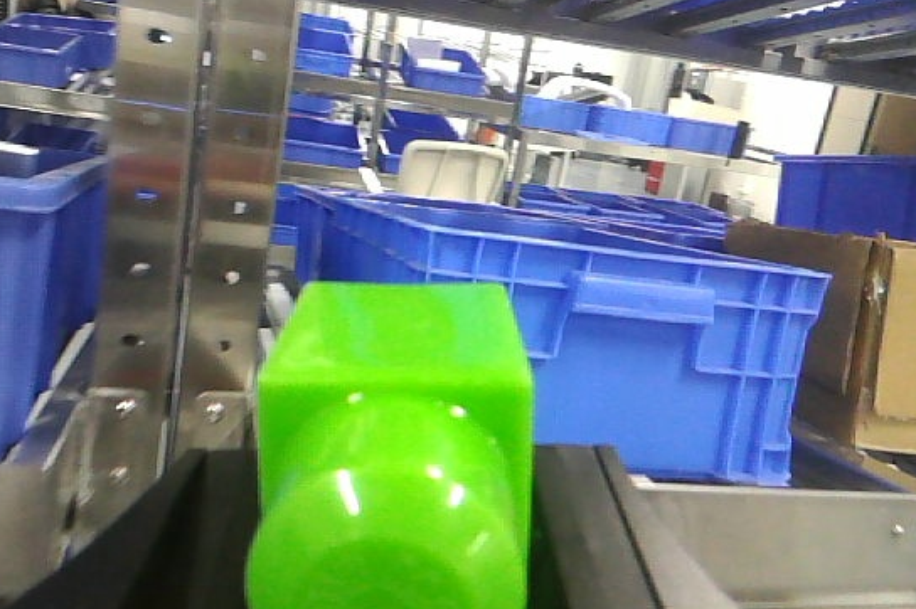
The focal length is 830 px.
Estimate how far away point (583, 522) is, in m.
0.093
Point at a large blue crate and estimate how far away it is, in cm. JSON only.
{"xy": [607, 337], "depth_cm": 58.0}
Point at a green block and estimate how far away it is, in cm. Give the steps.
Location: (391, 387)
Endpoints: (260, 493), (532, 496)
Span in pixels = sqrt((532 - 260)^2 + (496 - 493)^2) = 272 px
True span: about 2.9 cm
Distance = focal length * true span / span in pixels = 830 * 2.9 / 272 = 8.8 cm
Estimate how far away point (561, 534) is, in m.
0.091
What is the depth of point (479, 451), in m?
0.085
